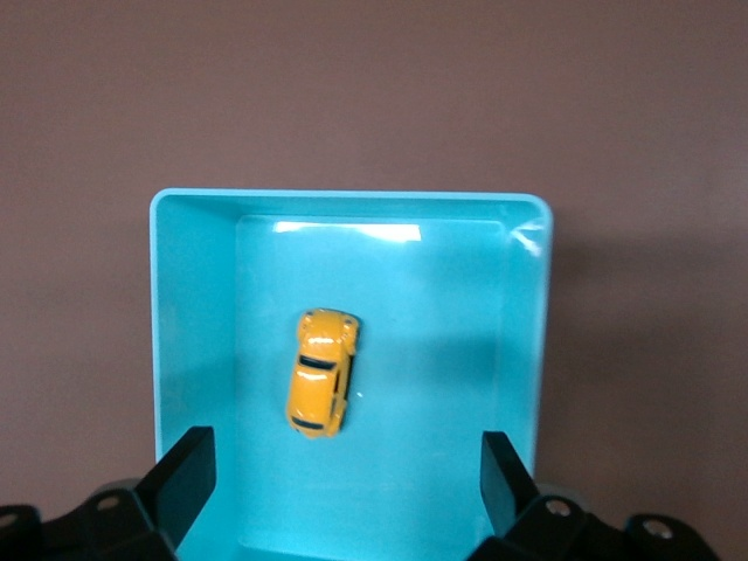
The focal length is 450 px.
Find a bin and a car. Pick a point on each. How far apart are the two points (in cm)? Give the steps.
Bin: at (193, 329), depth ~ 33.1 cm
Car: at (321, 372), depth ~ 34.6 cm
Gap in the image plane ~ 9.9 cm
Depth gap = 34.6 - 33.1 = 1.5 cm
Distance = sqrt(gap in the image plane**2 + depth gap**2) = sqrt(9.9**2 + 1.5**2) = 10.0 cm
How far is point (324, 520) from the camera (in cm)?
39.8
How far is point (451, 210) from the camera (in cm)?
31.5
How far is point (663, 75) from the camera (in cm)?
32.6
